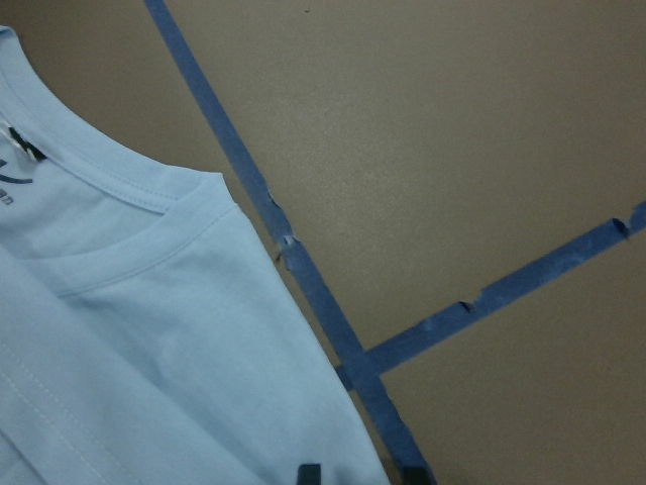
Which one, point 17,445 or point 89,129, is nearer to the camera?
point 17,445

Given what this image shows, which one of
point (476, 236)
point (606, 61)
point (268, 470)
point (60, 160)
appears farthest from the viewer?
point (606, 61)

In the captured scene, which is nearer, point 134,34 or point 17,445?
point 17,445

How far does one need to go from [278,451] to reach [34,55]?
242 mm

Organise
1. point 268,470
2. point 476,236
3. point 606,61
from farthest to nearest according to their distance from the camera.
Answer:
point 606,61 > point 476,236 > point 268,470

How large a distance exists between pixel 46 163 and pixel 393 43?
0.184 meters

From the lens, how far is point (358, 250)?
197 millimetres

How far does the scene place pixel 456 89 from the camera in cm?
23.6

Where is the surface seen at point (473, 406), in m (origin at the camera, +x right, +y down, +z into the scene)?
(0.053, 0.059, 0.167)

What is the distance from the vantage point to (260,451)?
16.2 centimetres

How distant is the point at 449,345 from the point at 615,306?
0.222 ft

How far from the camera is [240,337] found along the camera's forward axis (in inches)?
7.03

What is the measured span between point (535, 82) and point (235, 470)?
22.4 cm

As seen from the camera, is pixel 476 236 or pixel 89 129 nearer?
pixel 476 236

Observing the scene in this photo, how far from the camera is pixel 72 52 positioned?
0.253 m

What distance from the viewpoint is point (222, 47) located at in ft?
0.829

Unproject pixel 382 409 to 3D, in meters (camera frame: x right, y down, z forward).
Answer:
(0.021, 0.061, 0.168)

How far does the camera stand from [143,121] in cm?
23.0

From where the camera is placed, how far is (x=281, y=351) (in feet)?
0.576

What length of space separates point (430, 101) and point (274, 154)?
0.272 feet

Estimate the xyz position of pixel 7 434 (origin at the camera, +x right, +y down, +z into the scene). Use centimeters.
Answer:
(-11.2, 6.8, 16.3)

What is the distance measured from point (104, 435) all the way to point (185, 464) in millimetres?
31

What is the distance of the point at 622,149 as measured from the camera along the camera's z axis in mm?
217
